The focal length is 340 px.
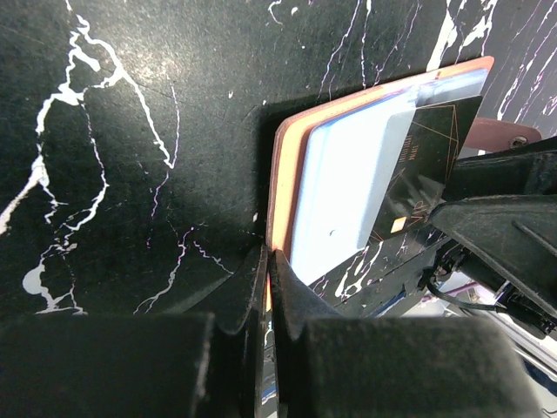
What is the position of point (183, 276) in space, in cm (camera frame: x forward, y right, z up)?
(12.7, -3.3, -2.4)

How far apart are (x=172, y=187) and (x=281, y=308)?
0.048 metres

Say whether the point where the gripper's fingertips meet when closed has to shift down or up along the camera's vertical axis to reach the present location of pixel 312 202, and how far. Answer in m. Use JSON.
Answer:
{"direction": "up", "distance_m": 0.023}

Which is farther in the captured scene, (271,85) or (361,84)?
(361,84)

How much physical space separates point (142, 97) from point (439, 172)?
6.56 inches

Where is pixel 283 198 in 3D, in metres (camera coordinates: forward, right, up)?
(0.128, 0.004, 0.005)

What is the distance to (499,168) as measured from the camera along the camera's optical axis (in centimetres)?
18.8

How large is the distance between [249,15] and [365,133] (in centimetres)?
6.8

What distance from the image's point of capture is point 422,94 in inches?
6.02

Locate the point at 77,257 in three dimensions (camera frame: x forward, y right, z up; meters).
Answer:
(0.094, -0.054, -0.013)

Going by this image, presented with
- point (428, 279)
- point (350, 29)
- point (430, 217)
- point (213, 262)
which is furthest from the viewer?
point (428, 279)

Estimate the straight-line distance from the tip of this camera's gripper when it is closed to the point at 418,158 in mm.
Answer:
91

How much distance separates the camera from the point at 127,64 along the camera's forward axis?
7.6 cm

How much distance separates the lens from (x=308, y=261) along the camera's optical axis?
0.167m

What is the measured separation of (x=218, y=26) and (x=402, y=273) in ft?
1.040

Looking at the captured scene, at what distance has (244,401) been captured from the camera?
66 millimetres

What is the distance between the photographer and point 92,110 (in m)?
0.076

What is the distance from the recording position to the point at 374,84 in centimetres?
13.8

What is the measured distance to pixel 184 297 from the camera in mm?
135

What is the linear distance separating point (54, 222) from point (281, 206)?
7.4cm

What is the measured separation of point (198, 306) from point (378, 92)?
0.105 meters

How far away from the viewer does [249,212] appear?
131mm

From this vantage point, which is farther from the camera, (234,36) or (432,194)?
(432,194)

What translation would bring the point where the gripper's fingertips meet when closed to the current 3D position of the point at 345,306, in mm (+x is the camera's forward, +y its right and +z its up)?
(131, 62, -59)

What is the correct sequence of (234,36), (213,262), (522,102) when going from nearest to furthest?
1. (234,36)
2. (213,262)
3. (522,102)

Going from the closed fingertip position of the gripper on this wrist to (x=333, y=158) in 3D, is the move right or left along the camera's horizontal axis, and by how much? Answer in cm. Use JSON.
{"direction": "right", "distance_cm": 2.5}
